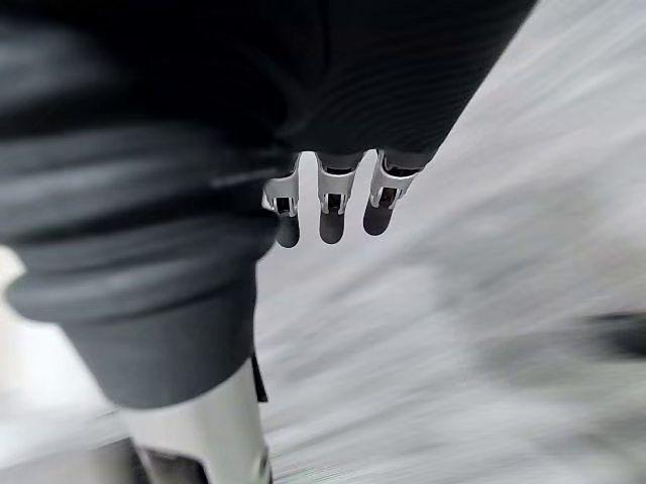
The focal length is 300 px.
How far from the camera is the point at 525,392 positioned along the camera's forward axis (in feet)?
1.587

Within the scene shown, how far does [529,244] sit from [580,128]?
0.621 ft

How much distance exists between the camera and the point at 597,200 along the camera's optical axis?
44.4 cm

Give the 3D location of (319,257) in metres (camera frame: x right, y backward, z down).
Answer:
(0.015, -0.735, 0.007)

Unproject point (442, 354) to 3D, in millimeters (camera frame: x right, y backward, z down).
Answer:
(237, -559, 182)

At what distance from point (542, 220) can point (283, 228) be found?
0.508 metres

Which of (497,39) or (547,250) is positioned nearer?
(497,39)

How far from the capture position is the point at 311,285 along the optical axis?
0.745 meters

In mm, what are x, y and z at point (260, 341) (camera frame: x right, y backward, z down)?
(-141, -830, 235)

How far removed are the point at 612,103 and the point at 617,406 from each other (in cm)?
43.8

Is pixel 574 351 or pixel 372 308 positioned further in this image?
pixel 372 308

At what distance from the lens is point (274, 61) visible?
43mm

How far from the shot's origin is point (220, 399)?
6.5cm

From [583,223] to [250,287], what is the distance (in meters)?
0.570

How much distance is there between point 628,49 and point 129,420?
2.326 ft

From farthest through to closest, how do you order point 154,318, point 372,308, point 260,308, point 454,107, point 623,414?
point 260,308 → point 372,308 → point 623,414 → point 454,107 → point 154,318

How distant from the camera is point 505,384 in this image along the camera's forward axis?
0.500 meters

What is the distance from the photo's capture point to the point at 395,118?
0.223 ft

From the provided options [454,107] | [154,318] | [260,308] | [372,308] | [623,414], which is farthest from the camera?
[260,308]

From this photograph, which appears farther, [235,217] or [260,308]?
[260,308]

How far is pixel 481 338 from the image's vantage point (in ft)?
1.721

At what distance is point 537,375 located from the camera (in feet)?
1.562

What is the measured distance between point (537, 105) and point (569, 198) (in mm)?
164
